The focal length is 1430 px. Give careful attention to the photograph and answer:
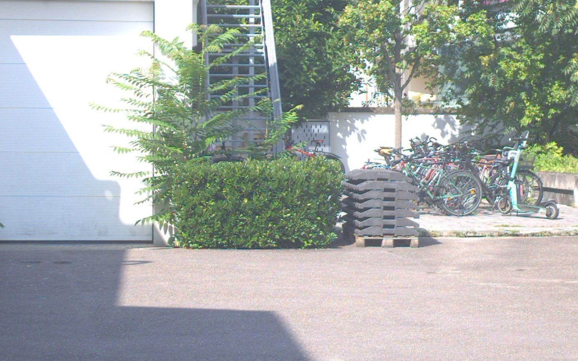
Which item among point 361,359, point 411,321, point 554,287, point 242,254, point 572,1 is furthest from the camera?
point 572,1

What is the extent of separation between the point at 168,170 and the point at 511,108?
10275mm

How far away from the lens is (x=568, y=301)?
42.0 ft

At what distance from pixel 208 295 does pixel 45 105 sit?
809 cm

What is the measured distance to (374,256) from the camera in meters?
17.0

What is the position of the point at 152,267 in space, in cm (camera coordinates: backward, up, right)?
(-1520, -92, -145)

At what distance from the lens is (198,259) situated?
16.3 m

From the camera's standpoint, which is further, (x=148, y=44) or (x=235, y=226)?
(x=148, y=44)

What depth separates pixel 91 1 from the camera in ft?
65.5

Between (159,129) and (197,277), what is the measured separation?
6160 mm

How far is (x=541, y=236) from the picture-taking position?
20.0 m

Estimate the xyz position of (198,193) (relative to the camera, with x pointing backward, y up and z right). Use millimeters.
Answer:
(-17527, -160, -1109)

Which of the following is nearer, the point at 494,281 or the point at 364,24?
the point at 494,281

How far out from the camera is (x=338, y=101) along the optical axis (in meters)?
30.5

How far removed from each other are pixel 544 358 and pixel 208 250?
28.2ft

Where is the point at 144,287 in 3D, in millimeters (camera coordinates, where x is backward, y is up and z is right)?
(-13385, -985, -1347)

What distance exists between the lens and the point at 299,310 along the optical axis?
11.8 meters

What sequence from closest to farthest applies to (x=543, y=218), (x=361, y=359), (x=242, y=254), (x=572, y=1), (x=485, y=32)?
1. (x=361, y=359)
2. (x=242, y=254)
3. (x=543, y=218)
4. (x=572, y=1)
5. (x=485, y=32)

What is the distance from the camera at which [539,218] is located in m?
22.0

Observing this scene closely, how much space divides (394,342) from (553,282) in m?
4.80

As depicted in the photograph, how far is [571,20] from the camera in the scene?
25.9 metres

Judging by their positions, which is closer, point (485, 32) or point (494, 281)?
point (494, 281)

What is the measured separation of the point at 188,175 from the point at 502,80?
427 inches
